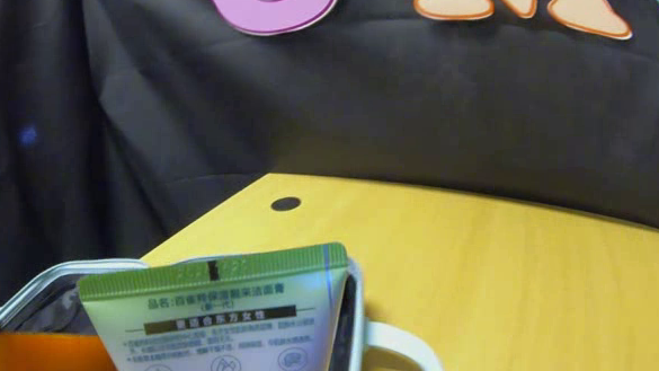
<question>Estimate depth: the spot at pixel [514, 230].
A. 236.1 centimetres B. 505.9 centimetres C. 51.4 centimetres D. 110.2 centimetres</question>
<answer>C</answer>
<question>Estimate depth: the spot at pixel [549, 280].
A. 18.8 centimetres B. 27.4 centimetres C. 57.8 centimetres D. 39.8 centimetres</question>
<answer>D</answer>
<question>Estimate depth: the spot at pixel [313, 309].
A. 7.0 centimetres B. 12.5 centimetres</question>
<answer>A</answer>
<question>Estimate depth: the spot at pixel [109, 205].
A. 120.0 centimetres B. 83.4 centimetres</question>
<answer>B</answer>
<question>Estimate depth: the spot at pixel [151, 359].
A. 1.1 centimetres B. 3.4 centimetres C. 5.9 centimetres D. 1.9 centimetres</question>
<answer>C</answer>
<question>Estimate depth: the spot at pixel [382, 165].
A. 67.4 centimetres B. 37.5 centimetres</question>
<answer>A</answer>
